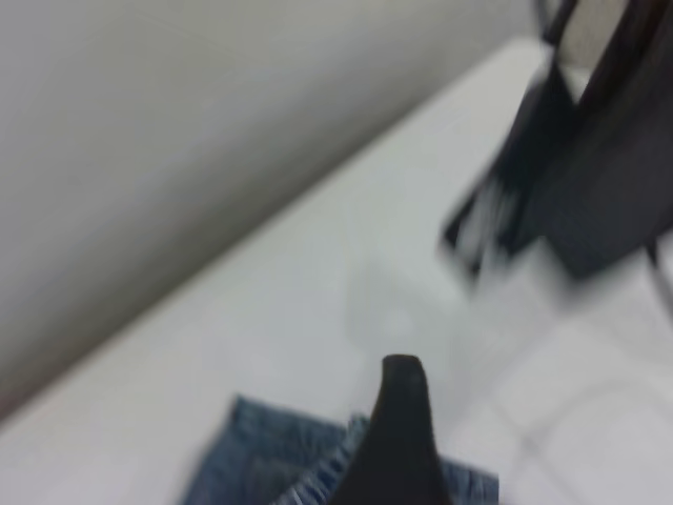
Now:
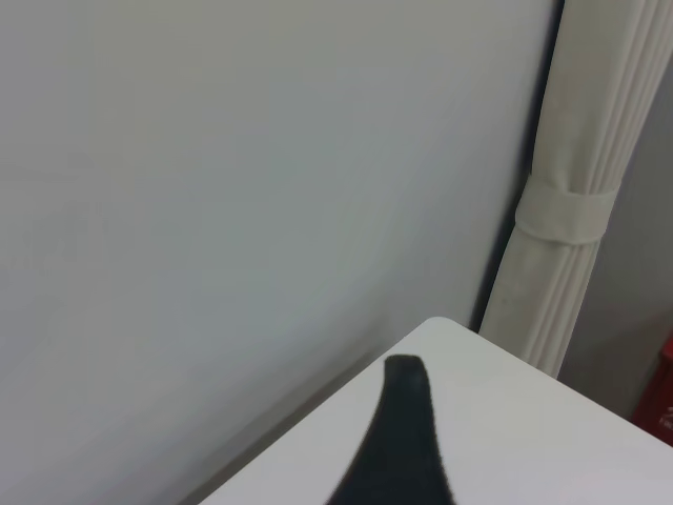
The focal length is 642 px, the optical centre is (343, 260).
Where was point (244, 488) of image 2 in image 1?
[276, 236]
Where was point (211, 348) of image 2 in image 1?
[232, 33]
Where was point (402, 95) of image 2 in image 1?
out of view
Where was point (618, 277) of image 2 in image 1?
out of view
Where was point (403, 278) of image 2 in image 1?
out of view
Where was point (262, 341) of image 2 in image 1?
[301, 39]
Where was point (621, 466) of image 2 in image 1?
out of view
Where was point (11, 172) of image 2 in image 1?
out of view
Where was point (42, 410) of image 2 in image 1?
out of view
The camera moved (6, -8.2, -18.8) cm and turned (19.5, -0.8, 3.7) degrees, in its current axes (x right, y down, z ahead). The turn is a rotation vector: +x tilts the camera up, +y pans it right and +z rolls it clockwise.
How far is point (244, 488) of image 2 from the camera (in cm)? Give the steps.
Same point in image 1: (276, 236)
Lens distortion: small
Without the rotation = (276, 236) rotated by (-19.5, 0.8, -3.7) degrees = (288, 465)
Disparity in x = 288 - 244 = 44 px
Pixels from centre = 288 - 343 = -55 px
Depth = (focal length × move right - pixels from centre × move ahead) / disparity = (642 × 6 - (-55) × (-18.8)) / 44 = (3852 - 1034) / 44 = 2818 / 44 = 64.0 cm
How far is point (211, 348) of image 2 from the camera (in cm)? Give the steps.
Same point in image 1: (232, 33)
Lens distortion: small
Without the rotation = (232, 33) rotated by (-19.5, 0.8, -3.7) degrees = (240, 267)
Disparity in y = 267 - 348 = -81 px
Pixels from centre = 267 - 260 = 7 px
Depth = (focal length × move down - pixels from centre × move ahead) / disparity = (642 × (-8.2) - 7 × (-18.8)) / (-81) = (-5264.4 - (-131.6)) / (-81) = -5132.8 / (-81) = 63.4 cm
